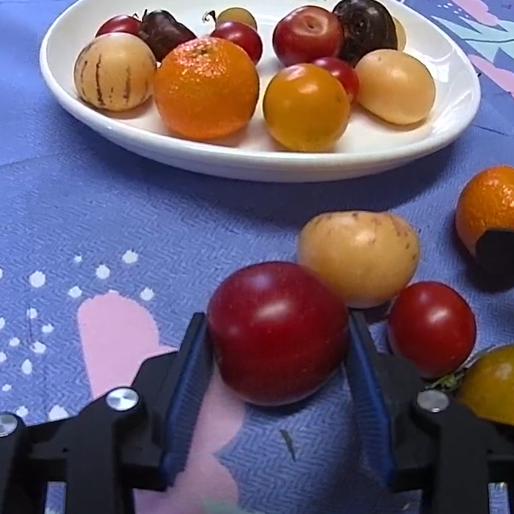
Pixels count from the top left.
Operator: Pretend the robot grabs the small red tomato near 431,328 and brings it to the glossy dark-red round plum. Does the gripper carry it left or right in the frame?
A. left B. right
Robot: A.
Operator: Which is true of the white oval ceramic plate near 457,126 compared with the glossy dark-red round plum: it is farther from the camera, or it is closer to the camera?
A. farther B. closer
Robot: A.
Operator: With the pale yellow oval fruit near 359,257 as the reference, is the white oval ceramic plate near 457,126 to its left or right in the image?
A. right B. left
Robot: A.
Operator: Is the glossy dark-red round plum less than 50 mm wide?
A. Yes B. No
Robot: A.
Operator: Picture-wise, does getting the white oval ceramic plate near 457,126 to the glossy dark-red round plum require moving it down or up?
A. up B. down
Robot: B.
